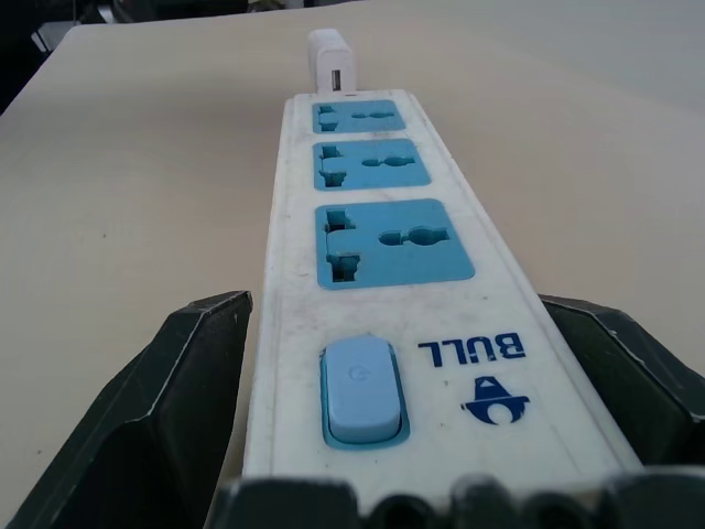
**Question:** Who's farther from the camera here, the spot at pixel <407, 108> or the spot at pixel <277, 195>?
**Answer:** spot at pixel <407, 108>

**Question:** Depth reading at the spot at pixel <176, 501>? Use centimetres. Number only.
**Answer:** 6.5

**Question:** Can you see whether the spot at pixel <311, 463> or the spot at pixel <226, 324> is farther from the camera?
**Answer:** spot at pixel <226, 324>

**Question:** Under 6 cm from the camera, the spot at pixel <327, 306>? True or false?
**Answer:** False.

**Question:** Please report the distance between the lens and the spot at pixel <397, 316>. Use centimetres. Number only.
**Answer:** 8.3

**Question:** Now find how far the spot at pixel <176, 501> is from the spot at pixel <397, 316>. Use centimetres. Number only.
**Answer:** 4.7

